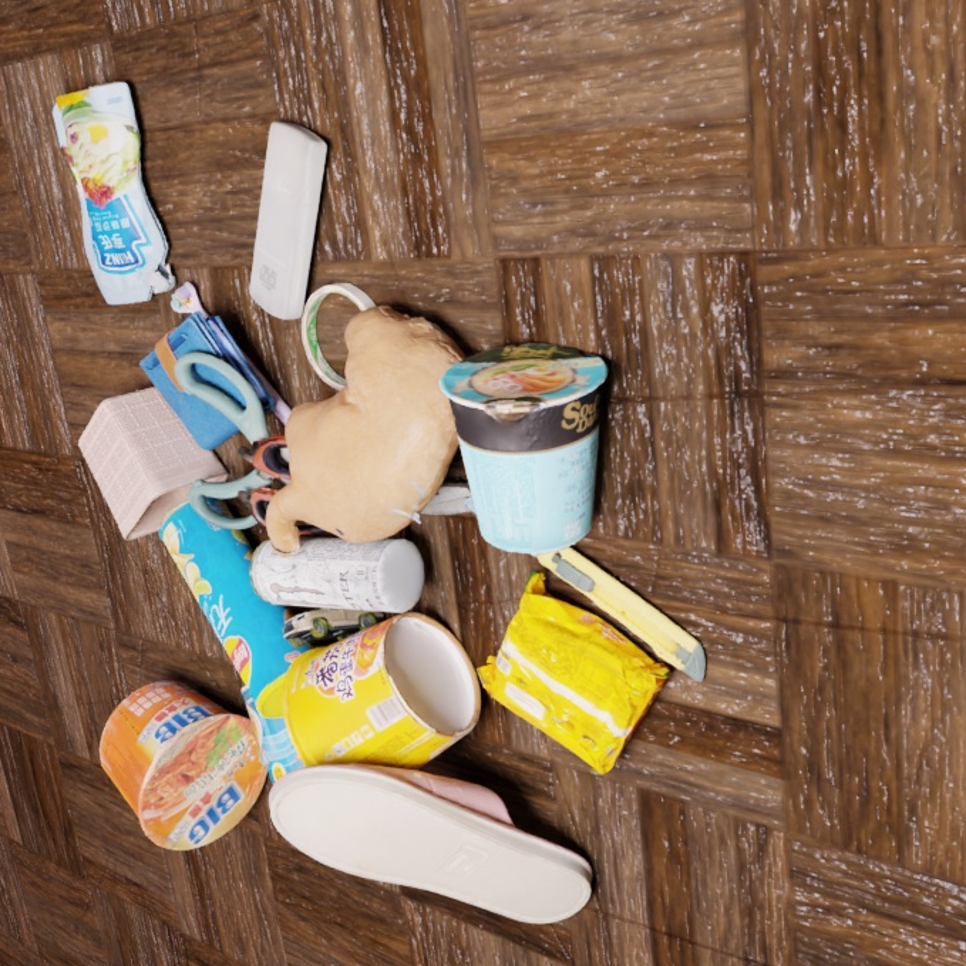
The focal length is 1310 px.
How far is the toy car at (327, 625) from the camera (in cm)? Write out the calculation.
Edges: (284, 634), (385, 614)
Actual size across the line of sight ≈ 8.8 cm
Apparent size = √((385 − 284)² + (634 − 614)²) = 103 px
Depth = focal length × actual size ÷ apparent size = 1310 × 8.8 ÷ 103 = 111.9 cm
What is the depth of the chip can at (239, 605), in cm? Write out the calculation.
Edges: (184, 503), (275, 677)
Actual size across the line of sight ≈ 17.6 cm
Apparent size = √((275 − 184)² + (677 − 503)²) = 196 px
Depth = focal length × actual size ÷ apparent size = 1310 × 17.6 ÷ 196 = 117.6 cm
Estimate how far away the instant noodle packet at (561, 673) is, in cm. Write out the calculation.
Edges: (507, 627), (638, 723)
Actual size across the line of sight ≈ 12.0 cm
Apparent size = √((638 − 507)² + (723 − 627)²) = 162 px
Depth = focal length × actual size ÷ apparent size = 1310 × 12.0 ÷ 162 = 97.0 cm
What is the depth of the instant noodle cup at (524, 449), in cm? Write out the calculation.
Edges: (532, 342), (532, 555)
Actual size across the line of sight ≈ 14.6 cm
Apparent size = 555 − 342 = 213 px
Depth = focal length × actual size ÷ apparent size = 1310 × 14.6 ÷ 213 = 89.8 cm
